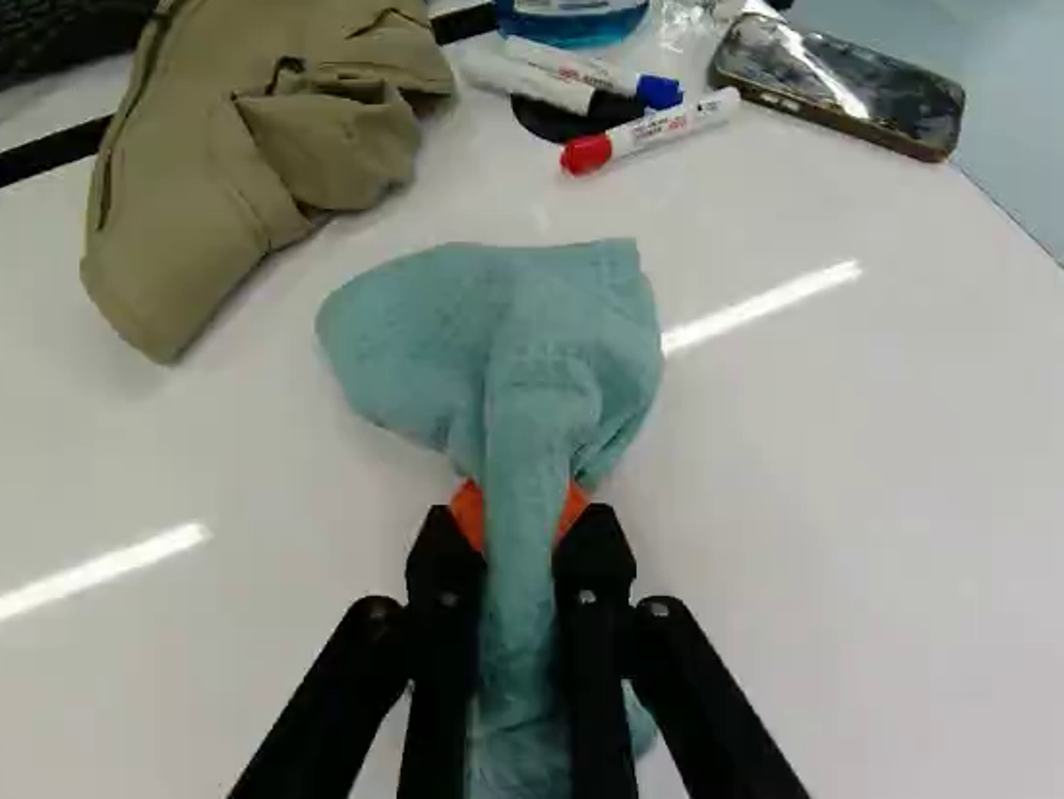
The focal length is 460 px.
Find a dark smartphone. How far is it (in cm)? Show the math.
Pixel: (842, 86)
Edge pixels: (722, 44), (961, 128)
Span in pixels = √((961 − 722)² + (128 − 44)²) = 253 px
Physical span ≈ 16.2 cm
Depth = focal length × physical span / span in pixels = 460 × 16.2 / 253 = 29.5 cm
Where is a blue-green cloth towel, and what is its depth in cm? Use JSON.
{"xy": [515, 347], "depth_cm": 14.1}
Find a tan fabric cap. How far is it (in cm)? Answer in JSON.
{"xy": [266, 134], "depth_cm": 24.3}
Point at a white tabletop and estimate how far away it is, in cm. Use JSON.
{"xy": [883, 494], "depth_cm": 20.7}
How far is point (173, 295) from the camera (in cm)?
22.3
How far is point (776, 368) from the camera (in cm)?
23.2
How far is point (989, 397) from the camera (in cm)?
22.5
